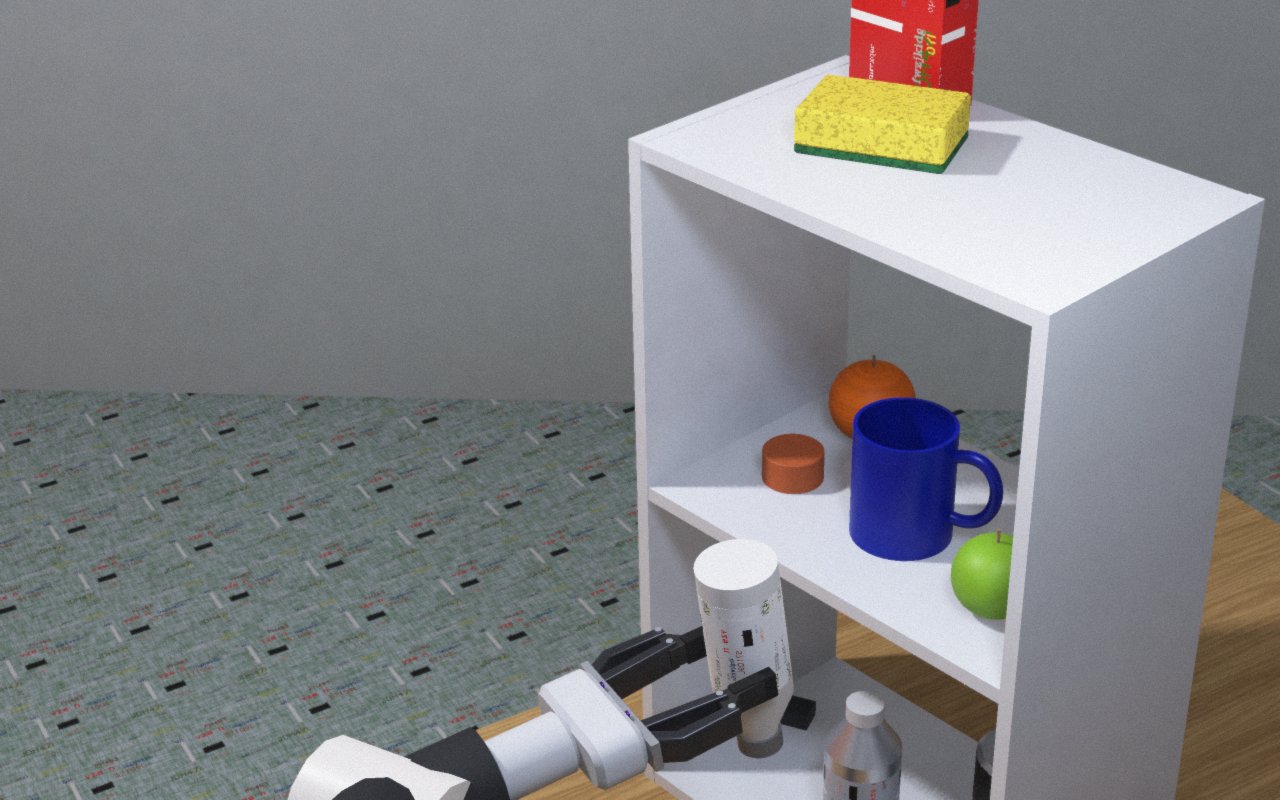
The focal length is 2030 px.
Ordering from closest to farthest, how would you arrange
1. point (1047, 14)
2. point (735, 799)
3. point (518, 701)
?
point (735, 799), point (518, 701), point (1047, 14)

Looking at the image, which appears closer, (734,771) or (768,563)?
(768,563)

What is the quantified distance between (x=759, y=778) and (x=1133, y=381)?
575mm

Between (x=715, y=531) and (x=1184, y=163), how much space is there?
2310 mm

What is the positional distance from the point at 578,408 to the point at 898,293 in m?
0.655

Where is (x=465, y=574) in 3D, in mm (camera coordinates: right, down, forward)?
(-297, 297, 3453)

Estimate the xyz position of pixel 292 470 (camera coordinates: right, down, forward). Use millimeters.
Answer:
(-643, 130, 3748)

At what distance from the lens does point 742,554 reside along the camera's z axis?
1259mm

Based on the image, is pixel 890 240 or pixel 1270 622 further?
pixel 1270 622

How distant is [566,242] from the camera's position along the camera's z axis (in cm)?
376.7

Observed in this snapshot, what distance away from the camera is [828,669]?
1843 mm

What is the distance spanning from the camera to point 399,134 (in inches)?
144.89

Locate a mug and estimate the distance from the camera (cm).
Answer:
[910, 482], 145.2 cm

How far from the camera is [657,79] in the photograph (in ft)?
11.772

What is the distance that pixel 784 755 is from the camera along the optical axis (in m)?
1.742

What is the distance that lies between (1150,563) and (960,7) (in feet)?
1.352

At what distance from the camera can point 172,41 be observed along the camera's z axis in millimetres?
3621

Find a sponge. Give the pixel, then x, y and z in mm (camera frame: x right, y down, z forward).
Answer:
(882, 123), at (165, -188, 1376)

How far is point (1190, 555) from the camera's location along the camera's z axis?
1455 millimetres
